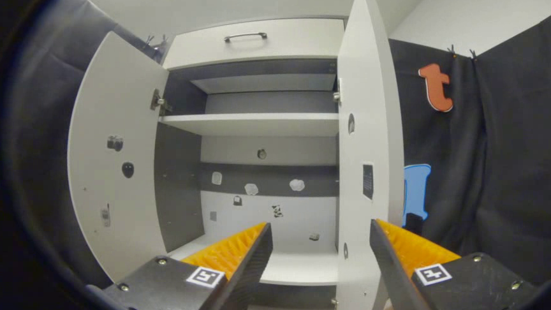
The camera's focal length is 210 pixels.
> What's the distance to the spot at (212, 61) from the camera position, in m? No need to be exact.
0.47 m from the camera.
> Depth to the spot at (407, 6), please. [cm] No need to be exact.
102 cm from the camera.
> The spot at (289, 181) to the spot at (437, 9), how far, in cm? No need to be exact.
Approximately 168 cm.
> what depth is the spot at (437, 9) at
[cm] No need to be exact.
Somewhere near 75 cm.
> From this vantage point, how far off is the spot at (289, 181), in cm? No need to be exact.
Depth: 77 cm.
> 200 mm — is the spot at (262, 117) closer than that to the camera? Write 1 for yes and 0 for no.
0
